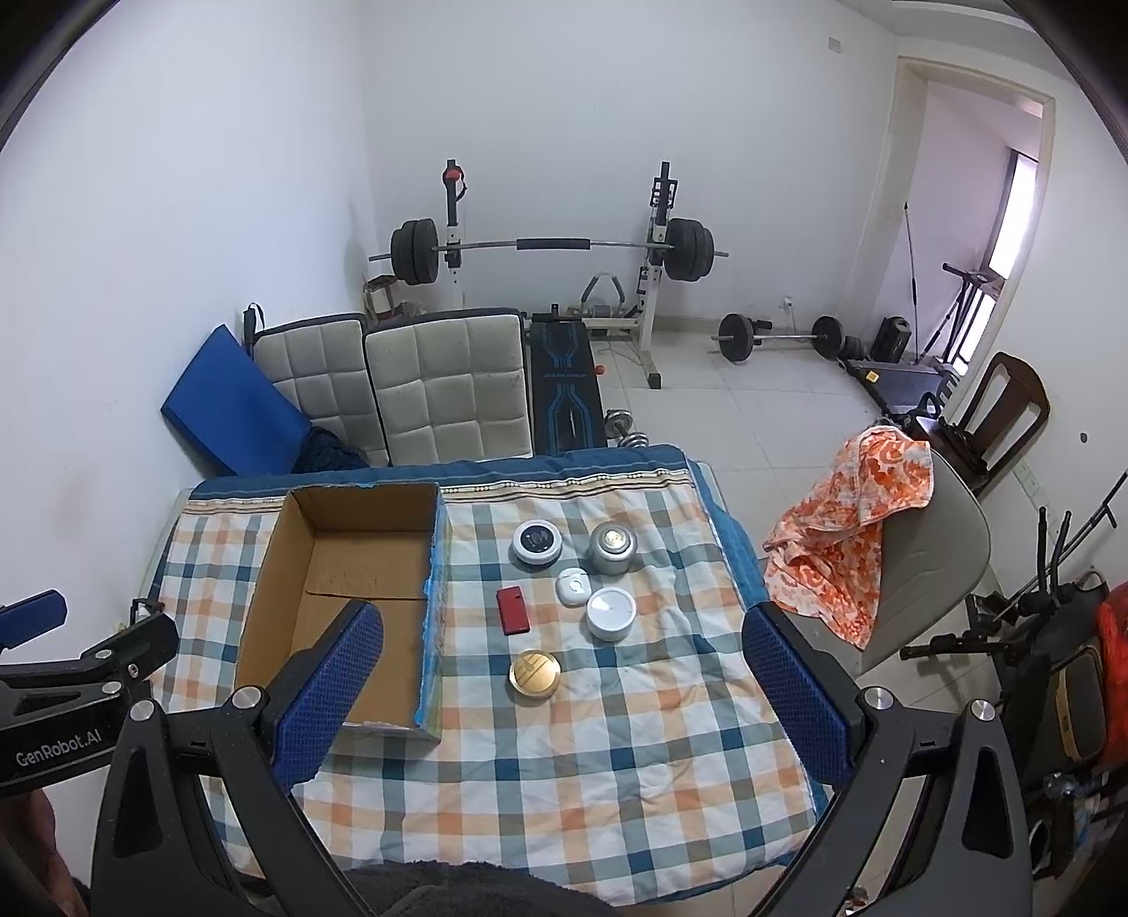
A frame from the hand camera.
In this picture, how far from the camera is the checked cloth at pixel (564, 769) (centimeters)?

roughly 44.6 centimeters

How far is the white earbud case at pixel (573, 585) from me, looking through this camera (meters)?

roughly 0.617 meters

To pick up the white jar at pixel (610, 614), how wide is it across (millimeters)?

roughly 69 millimeters

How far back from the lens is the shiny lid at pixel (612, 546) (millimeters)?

roughly 634 millimeters

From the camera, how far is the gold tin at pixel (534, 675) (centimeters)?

roughly 51.5 centimeters

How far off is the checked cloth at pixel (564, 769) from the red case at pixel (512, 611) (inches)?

roughly 9.2 inches

